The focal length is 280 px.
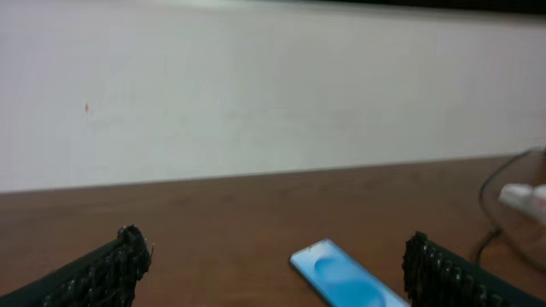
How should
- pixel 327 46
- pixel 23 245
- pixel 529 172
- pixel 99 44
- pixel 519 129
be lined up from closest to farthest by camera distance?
pixel 23 245 → pixel 99 44 → pixel 327 46 → pixel 529 172 → pixel 519 129

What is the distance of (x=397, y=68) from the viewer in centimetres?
64.2

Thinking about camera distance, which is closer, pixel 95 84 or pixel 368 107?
pixel 95 84

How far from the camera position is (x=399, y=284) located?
354 millimetres

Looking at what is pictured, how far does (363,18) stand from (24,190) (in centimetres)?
77.4

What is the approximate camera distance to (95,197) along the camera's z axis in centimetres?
53.0

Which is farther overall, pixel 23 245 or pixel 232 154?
pixel 232 154

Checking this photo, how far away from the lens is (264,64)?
56.9cm

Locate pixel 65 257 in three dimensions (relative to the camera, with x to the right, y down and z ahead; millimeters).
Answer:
(-293, 144, 382)

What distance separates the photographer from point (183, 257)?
0.389 metres

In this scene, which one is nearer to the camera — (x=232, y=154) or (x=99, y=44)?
(x=99, y=44)

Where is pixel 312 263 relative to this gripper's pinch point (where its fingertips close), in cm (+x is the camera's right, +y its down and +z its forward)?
(5.2, 11.6, 28.1)

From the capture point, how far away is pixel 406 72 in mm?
651

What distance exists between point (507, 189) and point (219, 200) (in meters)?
0.569

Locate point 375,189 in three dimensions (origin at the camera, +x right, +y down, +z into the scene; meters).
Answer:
(0.216, 0.077, 0.596)

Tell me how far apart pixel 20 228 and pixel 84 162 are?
0.154m

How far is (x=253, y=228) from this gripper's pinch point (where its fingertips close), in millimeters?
375

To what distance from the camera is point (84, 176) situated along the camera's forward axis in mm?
558

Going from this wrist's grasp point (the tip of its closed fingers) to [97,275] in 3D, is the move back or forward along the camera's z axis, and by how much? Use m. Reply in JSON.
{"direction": "back", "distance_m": 0.020}

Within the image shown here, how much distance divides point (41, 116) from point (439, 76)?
0.860 meters

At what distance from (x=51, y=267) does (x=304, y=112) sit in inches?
20.05

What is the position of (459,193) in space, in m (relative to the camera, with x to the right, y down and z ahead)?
(0.396, 0.084, 0.591)

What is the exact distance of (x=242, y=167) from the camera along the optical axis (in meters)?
0.634

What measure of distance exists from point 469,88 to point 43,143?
3.184ft

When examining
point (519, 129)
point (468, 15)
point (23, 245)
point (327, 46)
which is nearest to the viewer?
point (23, 245)

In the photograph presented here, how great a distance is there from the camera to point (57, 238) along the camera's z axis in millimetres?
417

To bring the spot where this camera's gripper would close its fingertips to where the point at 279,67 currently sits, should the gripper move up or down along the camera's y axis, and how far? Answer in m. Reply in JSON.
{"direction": "up", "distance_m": 0.214}
